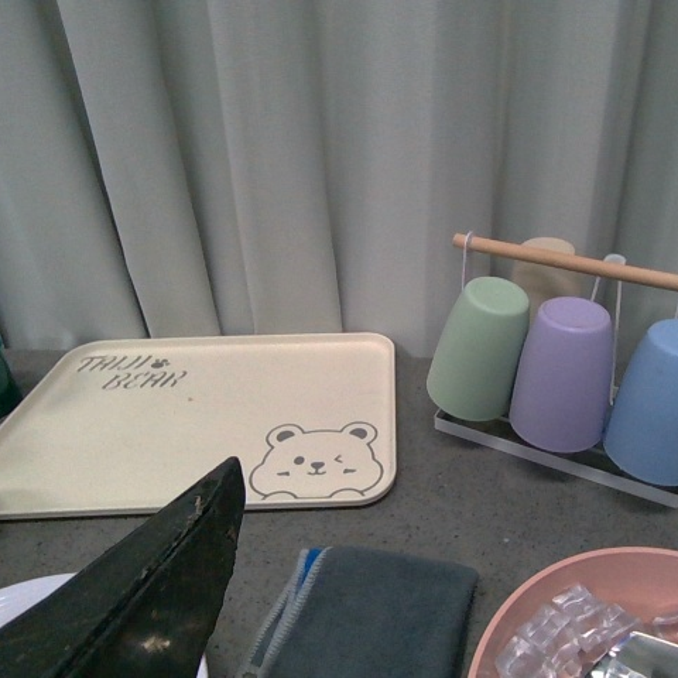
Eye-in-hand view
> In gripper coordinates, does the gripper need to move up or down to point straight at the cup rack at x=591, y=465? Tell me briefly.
Move the gripper down.
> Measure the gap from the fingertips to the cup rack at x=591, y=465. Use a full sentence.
Measured from the fingertips, the cup rack at x=591, y=465 is 412 millimeters away.
